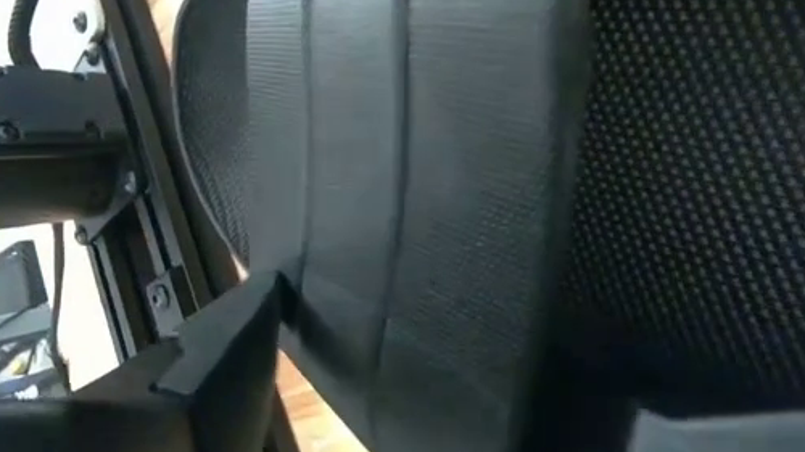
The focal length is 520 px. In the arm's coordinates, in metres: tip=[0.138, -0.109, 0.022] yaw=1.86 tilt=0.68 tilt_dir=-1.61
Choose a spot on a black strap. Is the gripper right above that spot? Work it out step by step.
Black strap: pixel (456, 179)
Spot straight below the gripper: (379, 291)
Offset right in the image ≈ 0.027 m
Offset up in the image ≈ 0.027 m
Image right, in the arm's axes = (cos(yaw), sin(yaw)) = (cos(1.86), sin(1.86)) = (-0.285, 0.958)
Image up, in the arm's axes = (-sin(yaw), cos(yaw)) = (-0.958, -0.285)
Move = offset right × image right + offset up × image up = 0.027 × (-0.285, 0.958) + 0.027 × (-0.958, -0.285) = (-0.034, 0.018) m
Target = tip + move = (0.138, -0.109) + (-0.034, 0.018) = (0.104, -0.091) m
Length of the move = √((-0.034)² + 0.018²) = 0.038 m
Lined up (within 0.02 m)? 0.038 ≥ 0.02, so no
